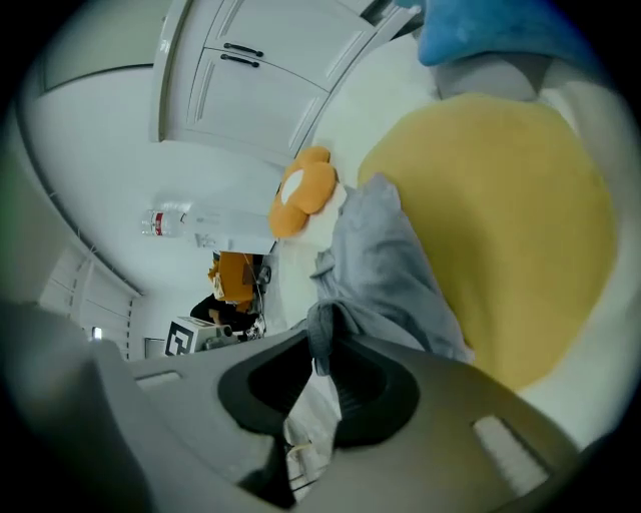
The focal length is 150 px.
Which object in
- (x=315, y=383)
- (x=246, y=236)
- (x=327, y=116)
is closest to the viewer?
(x=315, y=383)

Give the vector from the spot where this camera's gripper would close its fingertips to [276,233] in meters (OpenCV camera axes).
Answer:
(-0.120, -0.123, 0.330)

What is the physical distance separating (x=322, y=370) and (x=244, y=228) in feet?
4.563

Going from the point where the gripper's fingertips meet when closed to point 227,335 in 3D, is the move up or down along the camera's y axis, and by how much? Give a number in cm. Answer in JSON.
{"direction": "down", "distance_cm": 7.3}

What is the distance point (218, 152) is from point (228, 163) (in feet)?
0.355

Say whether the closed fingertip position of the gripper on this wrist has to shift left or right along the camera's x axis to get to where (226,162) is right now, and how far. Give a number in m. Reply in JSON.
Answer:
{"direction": "left", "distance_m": 0.660}

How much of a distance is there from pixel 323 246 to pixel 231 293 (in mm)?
1472

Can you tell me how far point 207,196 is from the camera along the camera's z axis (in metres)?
1.067

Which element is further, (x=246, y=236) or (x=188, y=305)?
(x=188, y=305)

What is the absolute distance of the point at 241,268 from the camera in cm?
155.2

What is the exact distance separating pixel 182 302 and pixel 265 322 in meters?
2.450

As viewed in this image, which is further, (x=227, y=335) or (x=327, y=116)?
(x=327, y=116)

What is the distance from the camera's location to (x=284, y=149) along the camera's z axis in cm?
53.3

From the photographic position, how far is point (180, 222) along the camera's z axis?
1020mm

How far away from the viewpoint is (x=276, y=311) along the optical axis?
129.7cm

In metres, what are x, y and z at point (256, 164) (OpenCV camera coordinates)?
(-0.463, -0.685, 0.968)

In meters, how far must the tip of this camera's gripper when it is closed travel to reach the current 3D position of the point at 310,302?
0.236

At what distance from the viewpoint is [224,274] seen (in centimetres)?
145.2

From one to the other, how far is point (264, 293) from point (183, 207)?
120.6cm

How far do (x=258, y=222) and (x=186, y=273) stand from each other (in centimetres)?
181.8

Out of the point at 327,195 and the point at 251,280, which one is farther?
the point at 251,280

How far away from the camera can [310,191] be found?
13.21 inches

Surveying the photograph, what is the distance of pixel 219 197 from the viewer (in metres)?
1.114

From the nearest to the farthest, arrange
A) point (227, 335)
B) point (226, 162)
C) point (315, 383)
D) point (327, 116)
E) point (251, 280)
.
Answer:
1. point (227, 335)
2. point (315, 383)
3. point (327, 116)
4. point (226, 162)
5. point (251, 280)

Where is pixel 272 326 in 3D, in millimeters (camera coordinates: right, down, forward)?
(-462, 677, 1386)

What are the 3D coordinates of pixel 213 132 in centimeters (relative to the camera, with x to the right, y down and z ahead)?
(-38.2, -45.1, 38.5)

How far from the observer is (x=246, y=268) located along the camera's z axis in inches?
61.55
